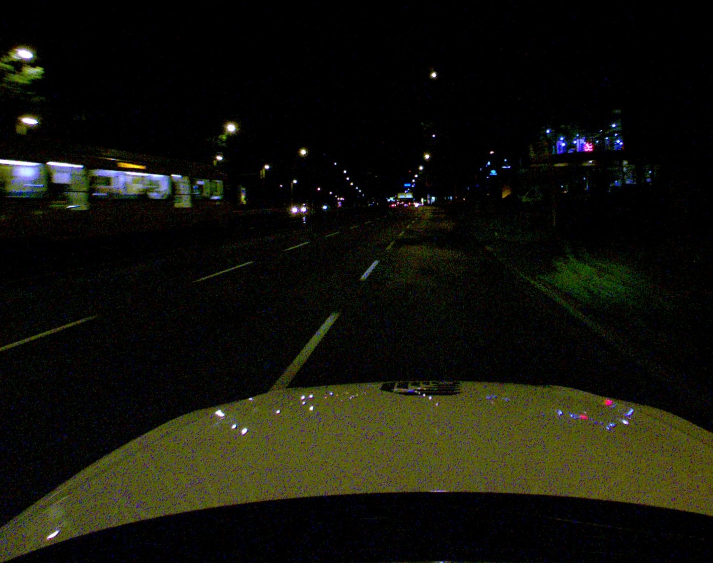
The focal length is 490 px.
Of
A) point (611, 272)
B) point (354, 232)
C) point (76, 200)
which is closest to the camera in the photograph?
point (611, 272)

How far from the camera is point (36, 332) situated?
21.7ft

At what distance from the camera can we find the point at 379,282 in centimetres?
942

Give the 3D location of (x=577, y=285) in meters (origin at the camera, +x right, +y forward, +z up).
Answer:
(3.28, 6.96, -0.09)

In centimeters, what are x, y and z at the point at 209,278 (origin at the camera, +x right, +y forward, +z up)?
(-296, 1068, 10)

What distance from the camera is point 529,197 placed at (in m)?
50.9

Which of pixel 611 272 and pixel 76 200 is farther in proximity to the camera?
pixel 76 200

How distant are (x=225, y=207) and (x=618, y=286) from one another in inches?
1014

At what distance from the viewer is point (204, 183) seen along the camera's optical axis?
29.3 metres

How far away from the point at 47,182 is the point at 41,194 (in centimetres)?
41

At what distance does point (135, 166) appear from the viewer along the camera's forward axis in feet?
68.6

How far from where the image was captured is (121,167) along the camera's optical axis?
19.9 metres

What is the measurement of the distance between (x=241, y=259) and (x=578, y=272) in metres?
9.26

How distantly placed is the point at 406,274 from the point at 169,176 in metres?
16.9

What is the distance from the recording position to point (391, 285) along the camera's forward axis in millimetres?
8982

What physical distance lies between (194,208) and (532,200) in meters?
37.8

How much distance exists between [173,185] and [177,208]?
3.57 ft

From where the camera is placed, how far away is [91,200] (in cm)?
1834

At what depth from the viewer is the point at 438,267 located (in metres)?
11.2

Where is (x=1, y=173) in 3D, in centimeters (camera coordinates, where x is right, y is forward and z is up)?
(-988, 1479, 308)

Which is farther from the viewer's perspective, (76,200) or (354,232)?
(354,232)

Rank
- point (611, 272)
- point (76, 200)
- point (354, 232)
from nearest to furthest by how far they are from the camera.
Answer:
1. point (611, 272)
2. point (76, 200)
3. point (354, 232)
